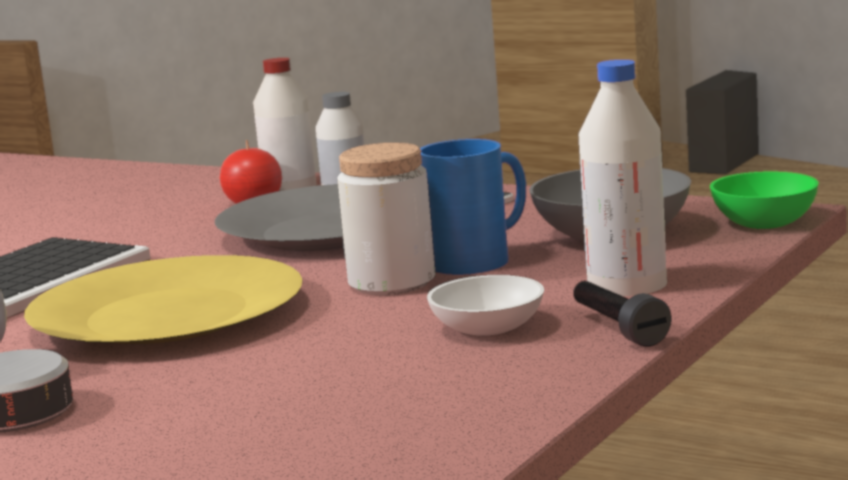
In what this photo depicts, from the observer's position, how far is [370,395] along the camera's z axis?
3.683 ft

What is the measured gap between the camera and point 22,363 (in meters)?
1.146

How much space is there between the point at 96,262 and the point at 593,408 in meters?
0.596

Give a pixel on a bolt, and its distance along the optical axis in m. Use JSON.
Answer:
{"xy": [631, 314], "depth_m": 1.158}

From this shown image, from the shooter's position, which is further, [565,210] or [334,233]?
[334,233]

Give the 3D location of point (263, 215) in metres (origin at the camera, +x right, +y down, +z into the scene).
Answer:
(-0.165, -0.025, 1.615)

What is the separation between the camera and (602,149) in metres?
1.267

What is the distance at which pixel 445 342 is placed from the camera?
1.220 meters

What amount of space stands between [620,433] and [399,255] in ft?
4.417

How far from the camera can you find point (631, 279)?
1291 millimetres

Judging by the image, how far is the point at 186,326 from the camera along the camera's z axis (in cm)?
130.0

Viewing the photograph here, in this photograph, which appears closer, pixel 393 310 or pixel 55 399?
pixel 55 399

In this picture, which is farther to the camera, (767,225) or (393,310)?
(767,225)

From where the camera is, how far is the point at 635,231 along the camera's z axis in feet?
4.200

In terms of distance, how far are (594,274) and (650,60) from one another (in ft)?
9.954

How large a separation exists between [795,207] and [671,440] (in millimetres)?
1187

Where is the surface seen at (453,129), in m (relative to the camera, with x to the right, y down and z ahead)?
(0.093, -0.348, 4.950)

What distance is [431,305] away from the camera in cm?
122.7
